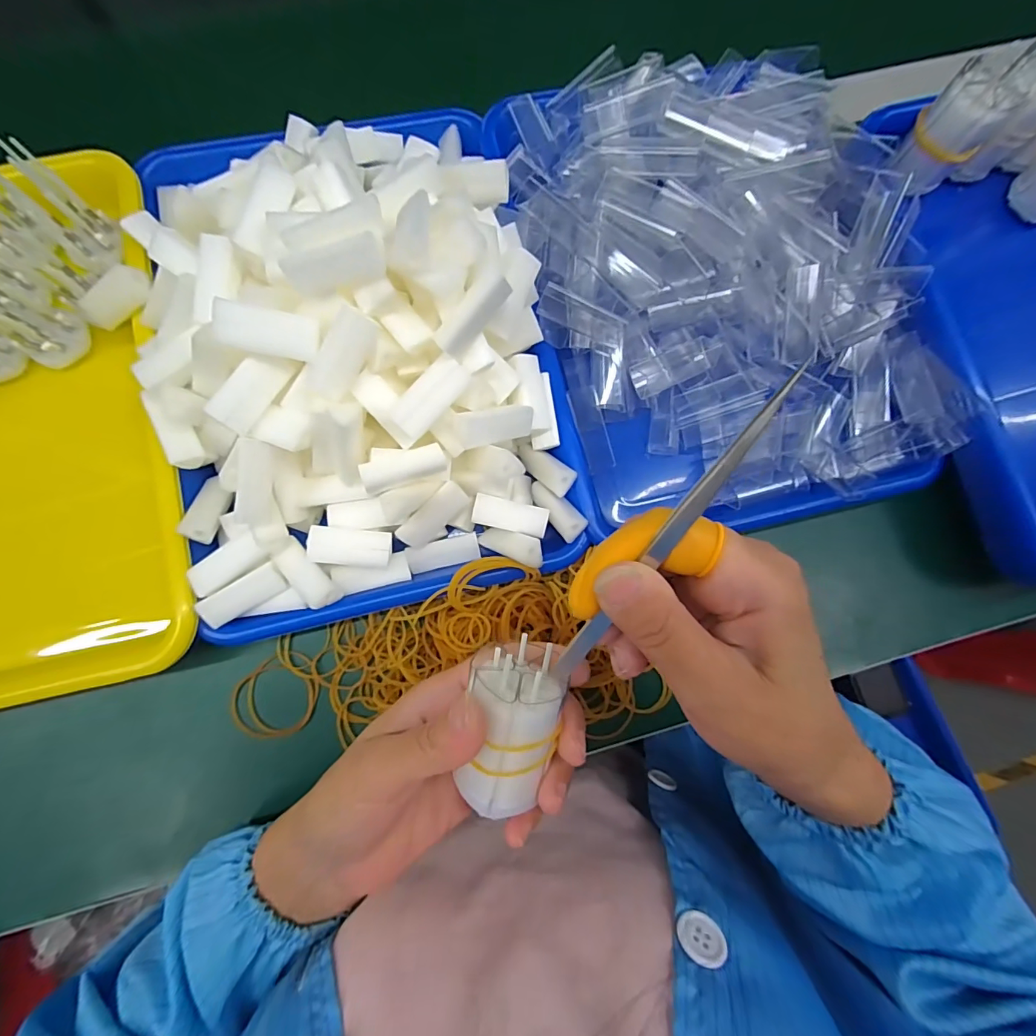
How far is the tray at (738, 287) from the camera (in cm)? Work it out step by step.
Opposite edges: (611, 49), (739, 524)
Real size across the view: about 32.2 cm
Size in pixels = sqrt((739 - 611)^2 + (524 - 49)^2) = 492 px
Focal length: about 470 px
Depth = focal length * real size / size in pixels = 470 * 32.2 / 492 = 30.8 cm
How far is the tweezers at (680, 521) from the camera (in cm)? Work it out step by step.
Opposite edges: (808, 361), (556, 678)
Real size across the view: about 13.4 cm
Size in pixels = sqrt((808 - 556)^2 + (678 - 361)^2) = 405 px
Depth = focal length * real size / size in pixels = 470 * 13.4 / 405 = 15.6 cm
